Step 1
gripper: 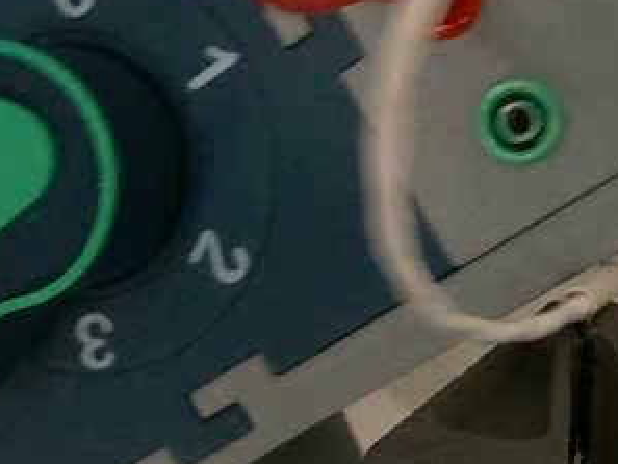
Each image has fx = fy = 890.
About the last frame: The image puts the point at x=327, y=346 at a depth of 15.7 centimetres.
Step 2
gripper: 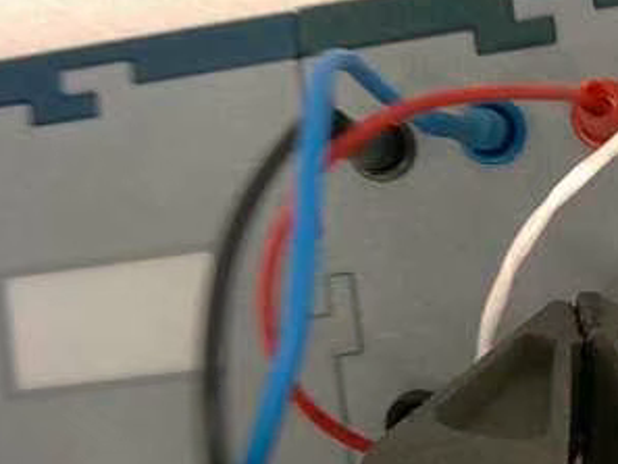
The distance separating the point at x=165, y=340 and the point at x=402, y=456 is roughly 12.5 centimetres.
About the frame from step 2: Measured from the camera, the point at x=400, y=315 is 18.1 centimetres away.
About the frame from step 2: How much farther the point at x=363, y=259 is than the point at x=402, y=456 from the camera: 10.2 centimetres.
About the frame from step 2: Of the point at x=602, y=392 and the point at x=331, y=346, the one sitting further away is the point at x=331, y=346.
